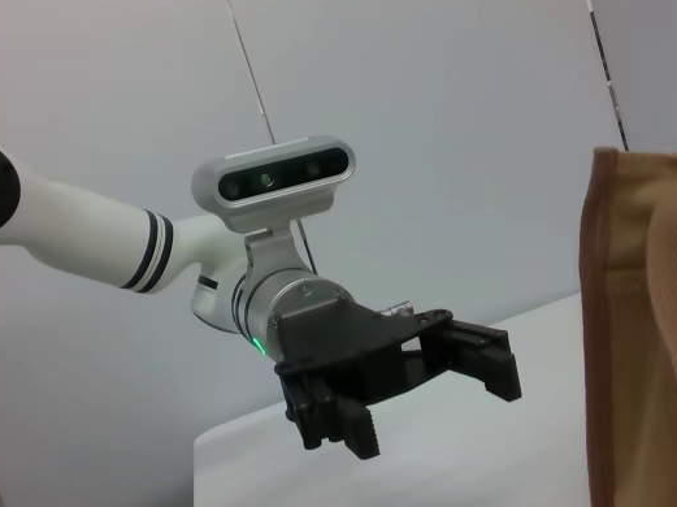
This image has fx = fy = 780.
Find the distance between the point at (x=587, y=33) and the camera. Answer in cm. Roughly is fine.
91 centimeters

What's the distance between the point at (x=587, y=33) and the point at (x=528, y=480), in cm? Roughly is fine.
56 centimeters

What is the distance between the point at (x=63, y=466) and the point at (x=572, y=453), measured point to point, in cm? Roughly is fine.
55 centimeters

